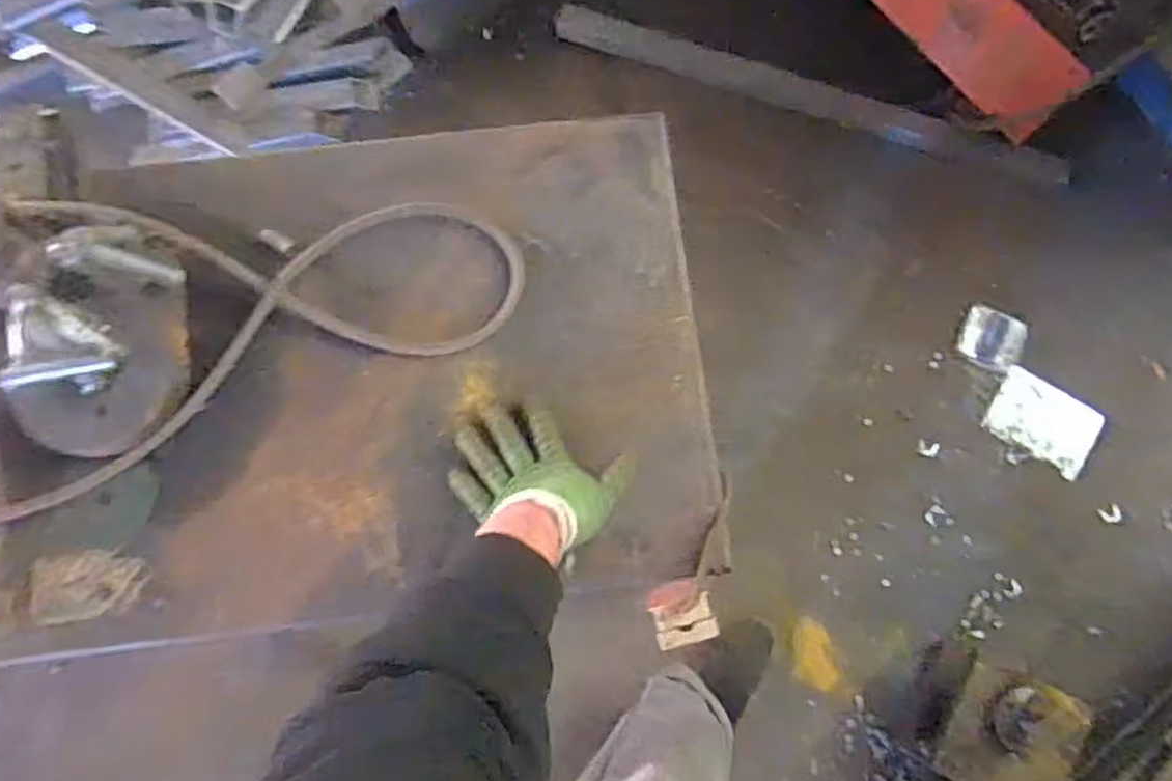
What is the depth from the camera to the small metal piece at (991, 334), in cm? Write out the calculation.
Edges: (960, 327), (1023, 352)
Actual size across the line of sight ≈ 13.2 cm
Apparent size = √((1023 − 960)² + (352 − 327)²) = 68 px
Focal length ≈ 780 px
Distance from the camera = focal length × actual size / apparent size = 780 × 13.2 / 68 = 151.4 cm
